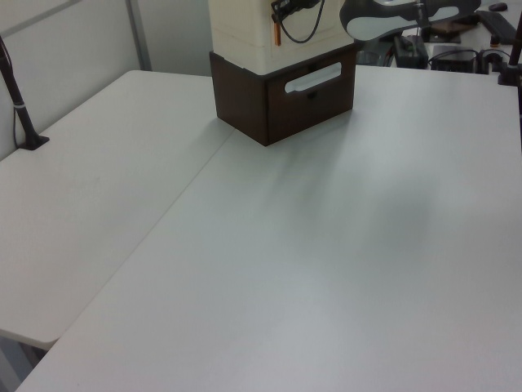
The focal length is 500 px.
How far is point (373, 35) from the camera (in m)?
0.986
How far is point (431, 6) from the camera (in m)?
0.902
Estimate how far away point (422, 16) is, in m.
0.924
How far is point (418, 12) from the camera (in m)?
0.918
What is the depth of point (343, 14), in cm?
98.3
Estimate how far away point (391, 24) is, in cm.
95.7
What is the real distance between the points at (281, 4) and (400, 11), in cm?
30.8
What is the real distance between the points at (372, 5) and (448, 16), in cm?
14.0
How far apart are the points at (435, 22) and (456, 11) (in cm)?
4.4
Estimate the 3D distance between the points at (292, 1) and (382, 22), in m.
0.248
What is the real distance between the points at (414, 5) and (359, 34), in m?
0.119
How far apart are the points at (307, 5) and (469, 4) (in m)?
0.354
